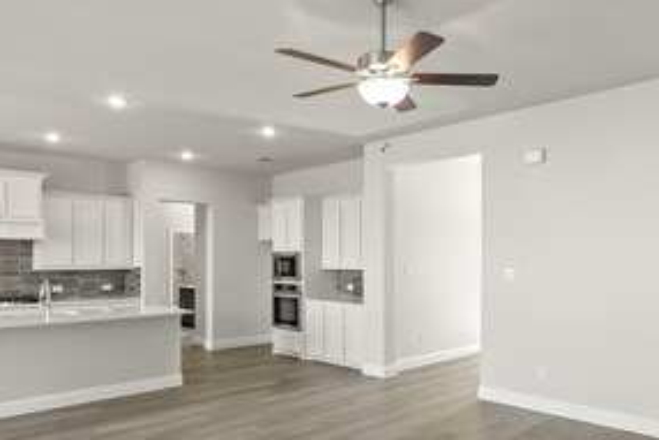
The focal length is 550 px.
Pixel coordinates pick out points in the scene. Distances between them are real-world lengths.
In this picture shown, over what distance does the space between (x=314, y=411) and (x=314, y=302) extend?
2634mm

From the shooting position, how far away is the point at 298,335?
25.9ft

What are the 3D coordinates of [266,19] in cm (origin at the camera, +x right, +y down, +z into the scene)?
(-34, -116, 343)

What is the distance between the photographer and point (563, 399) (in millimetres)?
4614

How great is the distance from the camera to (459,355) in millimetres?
7411

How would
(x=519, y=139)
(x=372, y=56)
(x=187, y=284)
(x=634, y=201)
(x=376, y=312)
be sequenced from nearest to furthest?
(x=372, y=56)
(x=634, y=201)
(x=519, y=139)
(x=376, y=312)
(x=187, y=284)

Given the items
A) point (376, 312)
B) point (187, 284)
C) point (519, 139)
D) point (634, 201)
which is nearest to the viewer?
point (634, 201)

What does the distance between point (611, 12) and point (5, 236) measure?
6968 millimetres

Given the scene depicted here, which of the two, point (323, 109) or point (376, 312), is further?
point (376, 312)

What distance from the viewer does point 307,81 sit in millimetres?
4586

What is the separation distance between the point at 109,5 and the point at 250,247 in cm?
601

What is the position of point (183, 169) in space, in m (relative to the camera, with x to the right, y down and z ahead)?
(-2.10, -0.70, 8.58)

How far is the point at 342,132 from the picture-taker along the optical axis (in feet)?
20.5

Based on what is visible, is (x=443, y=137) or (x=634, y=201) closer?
(x=634, y=201)

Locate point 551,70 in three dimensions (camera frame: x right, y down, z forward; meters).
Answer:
(1.69, -1.10, 4.08)

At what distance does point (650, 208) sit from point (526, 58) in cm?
158

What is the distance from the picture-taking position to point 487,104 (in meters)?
5.02

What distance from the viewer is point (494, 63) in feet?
13.1

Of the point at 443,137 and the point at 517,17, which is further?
the point at 443,137

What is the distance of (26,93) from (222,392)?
10.9ft

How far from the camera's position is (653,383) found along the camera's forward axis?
4.02m

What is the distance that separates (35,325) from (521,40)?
15.7 feet

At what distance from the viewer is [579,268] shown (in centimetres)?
460
